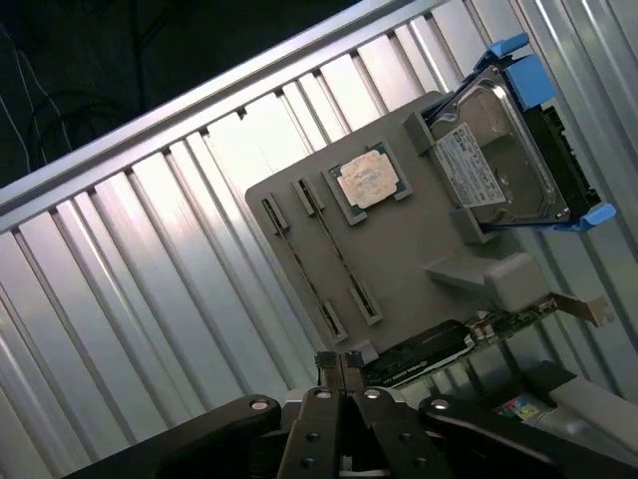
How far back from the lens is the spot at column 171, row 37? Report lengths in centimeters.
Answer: 118.4 centimeters.
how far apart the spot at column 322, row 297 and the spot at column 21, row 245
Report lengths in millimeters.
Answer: 291 millimeters
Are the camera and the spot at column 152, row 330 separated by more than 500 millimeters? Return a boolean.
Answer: False
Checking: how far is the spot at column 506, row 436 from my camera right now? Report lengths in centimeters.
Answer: That's 8.7 centimeters.
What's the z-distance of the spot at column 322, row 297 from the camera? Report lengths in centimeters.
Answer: It's about 36.2 centimeters away.
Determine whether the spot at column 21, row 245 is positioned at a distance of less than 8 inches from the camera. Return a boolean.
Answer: False
